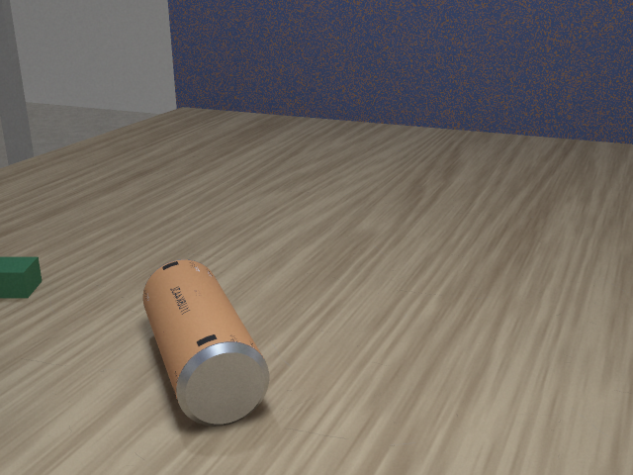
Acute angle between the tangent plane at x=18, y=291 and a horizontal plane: 90°
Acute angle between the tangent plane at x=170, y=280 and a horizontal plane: 23°
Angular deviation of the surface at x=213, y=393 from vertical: 0°
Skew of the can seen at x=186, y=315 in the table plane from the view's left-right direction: 70°
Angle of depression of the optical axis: 21°
